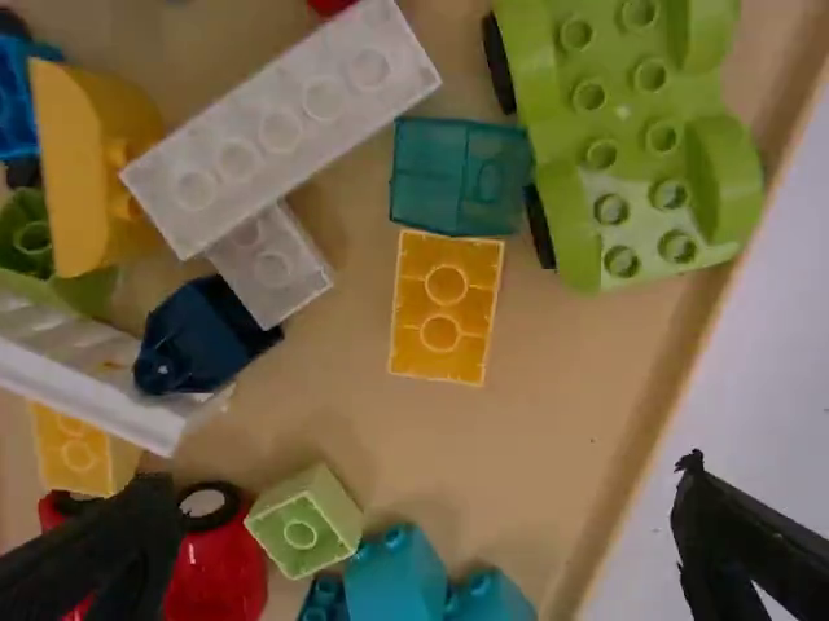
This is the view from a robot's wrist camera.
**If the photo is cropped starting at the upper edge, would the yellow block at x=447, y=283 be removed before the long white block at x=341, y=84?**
no

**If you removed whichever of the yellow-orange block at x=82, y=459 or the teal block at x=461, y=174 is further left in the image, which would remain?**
the teal block

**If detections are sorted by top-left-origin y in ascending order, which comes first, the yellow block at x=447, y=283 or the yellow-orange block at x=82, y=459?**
the yellow block

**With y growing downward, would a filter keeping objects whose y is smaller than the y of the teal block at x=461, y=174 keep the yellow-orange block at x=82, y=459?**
no

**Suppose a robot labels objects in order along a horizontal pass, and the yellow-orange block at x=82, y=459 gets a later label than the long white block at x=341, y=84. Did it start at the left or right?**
right

